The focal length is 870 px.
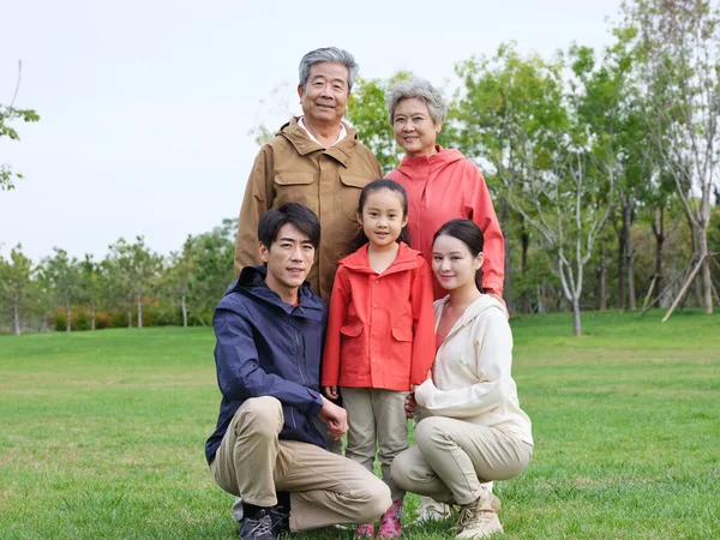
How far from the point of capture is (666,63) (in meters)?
31.4

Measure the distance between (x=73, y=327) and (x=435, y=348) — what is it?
58.5 m

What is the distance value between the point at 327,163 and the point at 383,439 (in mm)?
1566

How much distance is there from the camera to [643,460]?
7855 mm

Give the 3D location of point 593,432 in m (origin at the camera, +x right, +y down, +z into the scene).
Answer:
(2.71, 1.89, 10.09)

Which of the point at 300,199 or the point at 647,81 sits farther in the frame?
the point at 647,81

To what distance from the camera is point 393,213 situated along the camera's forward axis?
4.49 meters

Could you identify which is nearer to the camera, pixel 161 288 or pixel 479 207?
pixel 479 207

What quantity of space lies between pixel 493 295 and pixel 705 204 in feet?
99.2

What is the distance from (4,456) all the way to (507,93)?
26.3 metres

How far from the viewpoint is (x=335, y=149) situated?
194 inches

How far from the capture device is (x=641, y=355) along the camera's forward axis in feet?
71.4

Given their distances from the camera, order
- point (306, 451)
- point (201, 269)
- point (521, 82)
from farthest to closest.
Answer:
point (201, 269)
point (521, 82)
point (306, 451)

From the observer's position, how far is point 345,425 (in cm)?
434

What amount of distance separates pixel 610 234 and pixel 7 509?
4236 cm

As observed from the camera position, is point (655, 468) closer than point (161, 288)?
Yes

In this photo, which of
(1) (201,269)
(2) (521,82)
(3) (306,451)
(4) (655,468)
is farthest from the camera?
(1) (201,269)

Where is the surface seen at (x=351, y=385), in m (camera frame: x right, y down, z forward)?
(-0.05, 0.59, 4.43)

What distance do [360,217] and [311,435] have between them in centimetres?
116

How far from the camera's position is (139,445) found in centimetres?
950

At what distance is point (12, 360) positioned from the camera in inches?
1127

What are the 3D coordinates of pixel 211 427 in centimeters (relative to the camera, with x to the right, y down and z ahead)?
(-195, 207, 1143)

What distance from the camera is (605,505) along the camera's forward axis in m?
4.98
